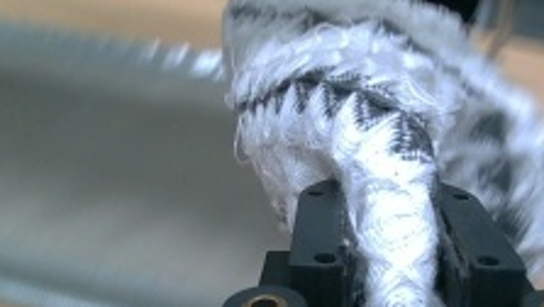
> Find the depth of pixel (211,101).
approximately 0.396 m
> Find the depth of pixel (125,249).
approximately 0.266 m
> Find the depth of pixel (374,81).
approximately 0.109 m
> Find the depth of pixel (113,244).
approximately 0.269 m
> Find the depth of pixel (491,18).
approximately 1.570 m
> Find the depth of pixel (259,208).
approximately 0.292 m
